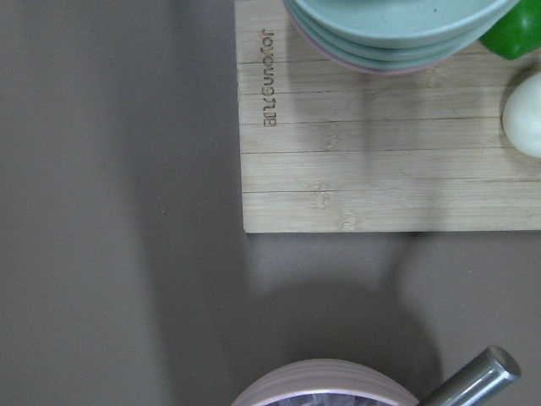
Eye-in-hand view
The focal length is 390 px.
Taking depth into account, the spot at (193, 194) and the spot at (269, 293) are 106 mm apart.
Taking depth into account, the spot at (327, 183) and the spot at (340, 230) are 39 mm apart.
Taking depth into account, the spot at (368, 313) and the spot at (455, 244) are 91 mm apart.
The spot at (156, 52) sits 310 mm from the camera.
